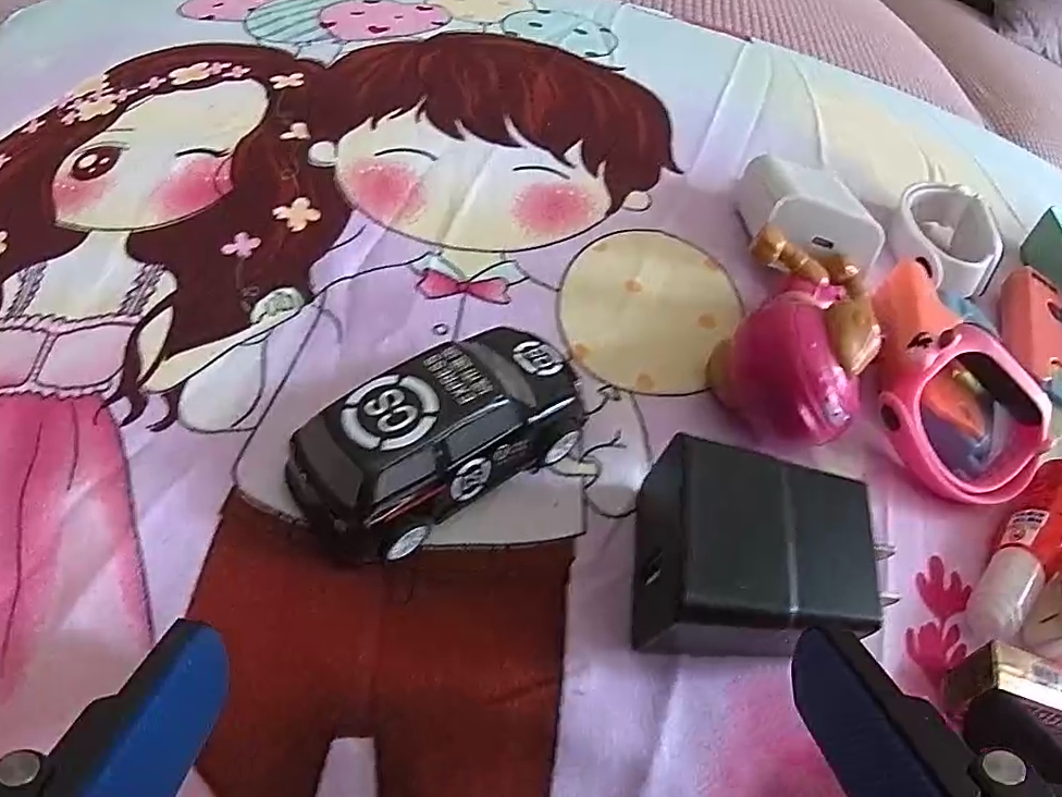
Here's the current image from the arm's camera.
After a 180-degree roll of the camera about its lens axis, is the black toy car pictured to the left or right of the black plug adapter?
Right.
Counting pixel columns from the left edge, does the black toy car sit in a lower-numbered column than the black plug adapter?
Yes.
